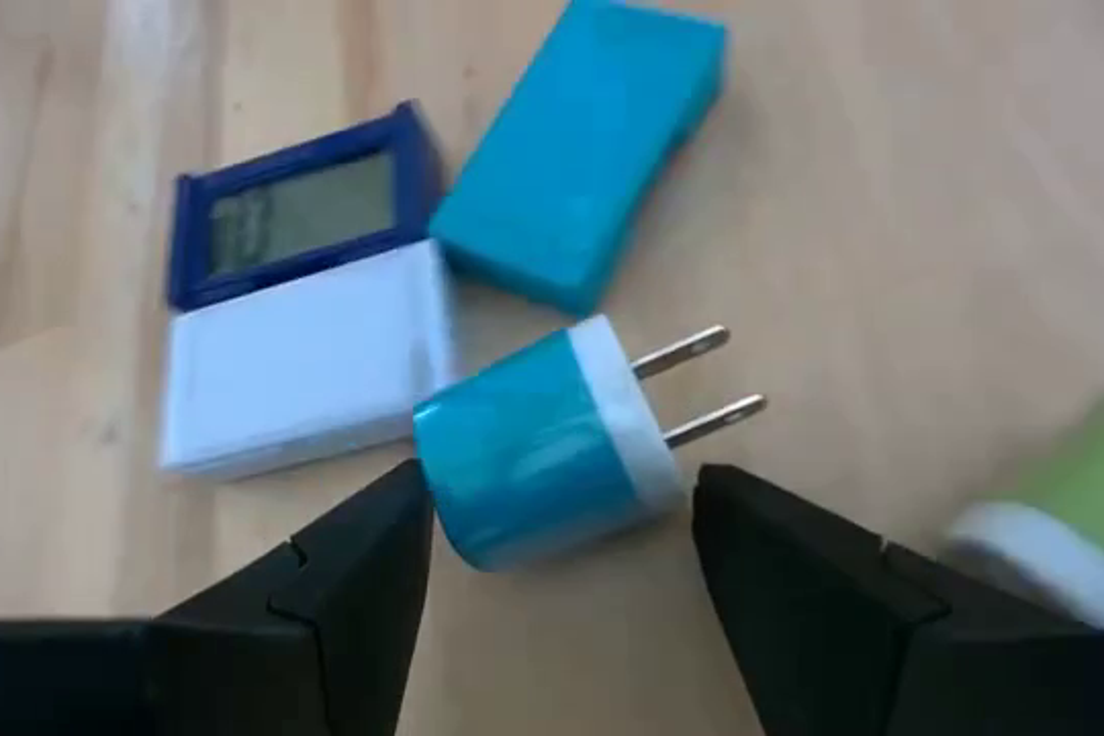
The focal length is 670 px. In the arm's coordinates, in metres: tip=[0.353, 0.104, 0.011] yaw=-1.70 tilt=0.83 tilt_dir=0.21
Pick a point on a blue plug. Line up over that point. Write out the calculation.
Blue plug: pixel (544, 450)
Going straight down, the gripper lands at: (561, 485)
Gap right in the picture ≈ 0.002 m
Gap up in the picture ≈ 0.001 m
Picture right, in the arm's axes = (cos(yaw), sin(yaw)) = (cos(-1.70), sin(-1.70)) = (-0.129, -0.992)
Picture up, in the arm's axes = (-sin(yaw), cos(yaw)) = (0.992, -0.129)
Move = gap right × picture right + gap up × picture up = 0.002 × (-0.129, -0.992) + 0.001 × (0.992, -0.129) = (0.001, -0.002) m
New position = tip + move = (0.353, 0.104) + (0.001, -0.002) = (0.354, 0.102) m
Distance to move = √(0.001² + (-0.002)²) = 0.002 m
Lined up already (within 0.02 m)? 0.002 < 0.02, so yes
